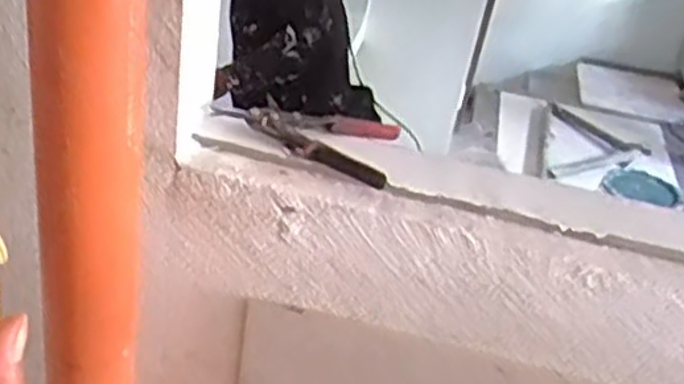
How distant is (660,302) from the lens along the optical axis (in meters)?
0.93

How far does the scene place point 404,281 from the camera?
38.64 inches

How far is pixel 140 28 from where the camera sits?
75.3 cm

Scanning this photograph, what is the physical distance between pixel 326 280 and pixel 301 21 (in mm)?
915

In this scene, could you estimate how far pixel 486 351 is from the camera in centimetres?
100.2

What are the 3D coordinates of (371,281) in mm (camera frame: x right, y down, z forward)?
(35, 108, 994)

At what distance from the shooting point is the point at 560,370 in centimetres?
99.1

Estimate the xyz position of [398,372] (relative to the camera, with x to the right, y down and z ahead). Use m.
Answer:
(0.071, 0.231, 1.055)

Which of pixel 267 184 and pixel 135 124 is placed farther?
pixel 267 184

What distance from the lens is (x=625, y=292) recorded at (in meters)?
0.93

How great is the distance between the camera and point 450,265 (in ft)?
3.15

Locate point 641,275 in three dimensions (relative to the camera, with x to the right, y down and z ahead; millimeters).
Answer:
(331, 93, 947)

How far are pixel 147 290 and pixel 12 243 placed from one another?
0.631ft

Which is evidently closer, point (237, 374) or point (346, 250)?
point (346, 250)

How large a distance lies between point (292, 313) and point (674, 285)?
1.439ft

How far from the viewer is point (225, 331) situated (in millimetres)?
1079

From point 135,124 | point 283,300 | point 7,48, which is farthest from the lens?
point 283,300

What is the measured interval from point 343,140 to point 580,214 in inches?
11.86

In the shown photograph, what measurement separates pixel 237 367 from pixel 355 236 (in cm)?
28.1

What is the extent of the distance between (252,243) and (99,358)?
229mm

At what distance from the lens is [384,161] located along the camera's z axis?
3.452ft

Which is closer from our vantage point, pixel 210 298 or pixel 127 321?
pixel 127 321

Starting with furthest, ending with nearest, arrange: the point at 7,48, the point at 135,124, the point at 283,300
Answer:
the point at 283,300 > the point at 7,48 > the point at 135,124
